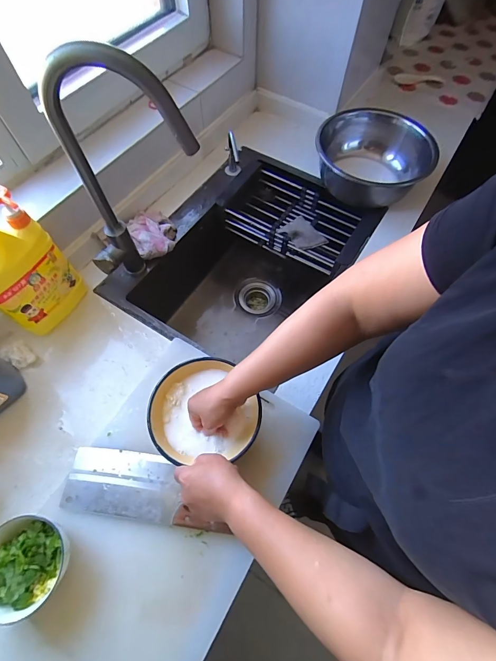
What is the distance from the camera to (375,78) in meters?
0.910

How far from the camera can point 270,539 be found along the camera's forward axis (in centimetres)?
33.1

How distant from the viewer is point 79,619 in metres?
0.447

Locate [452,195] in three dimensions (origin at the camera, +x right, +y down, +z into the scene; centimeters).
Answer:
(87.0, -57.4, 134.0)

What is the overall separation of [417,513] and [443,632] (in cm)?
8.5

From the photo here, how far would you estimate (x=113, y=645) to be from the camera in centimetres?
42.7

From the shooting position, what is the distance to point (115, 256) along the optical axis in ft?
2.097

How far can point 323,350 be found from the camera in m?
0.394

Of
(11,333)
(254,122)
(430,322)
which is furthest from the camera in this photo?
(254,122)

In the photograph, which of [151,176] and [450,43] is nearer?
[151,176]

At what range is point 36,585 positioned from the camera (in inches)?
16.63

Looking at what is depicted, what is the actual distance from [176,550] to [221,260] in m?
0.727

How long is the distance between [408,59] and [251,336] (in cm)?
100.3

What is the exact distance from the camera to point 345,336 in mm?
378

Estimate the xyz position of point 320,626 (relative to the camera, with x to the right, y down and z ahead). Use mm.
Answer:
(64, 260, 275)

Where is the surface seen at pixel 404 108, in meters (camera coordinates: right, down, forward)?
(0.471, -0.666, 0.950)

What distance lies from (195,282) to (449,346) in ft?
2.770

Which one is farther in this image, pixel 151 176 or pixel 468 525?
pixel 151 176

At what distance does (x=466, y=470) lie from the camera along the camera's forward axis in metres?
0.199

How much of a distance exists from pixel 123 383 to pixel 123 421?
0.073 metres

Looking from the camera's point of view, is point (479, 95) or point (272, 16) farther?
point (479, 95)

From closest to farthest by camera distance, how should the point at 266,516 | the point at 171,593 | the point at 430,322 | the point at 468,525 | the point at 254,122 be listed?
the point at 468,525 < the point at 430,322 < the point at 266,516 < the point at 171,593 < the point at 254,122

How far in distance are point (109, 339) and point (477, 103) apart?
48.47 inches
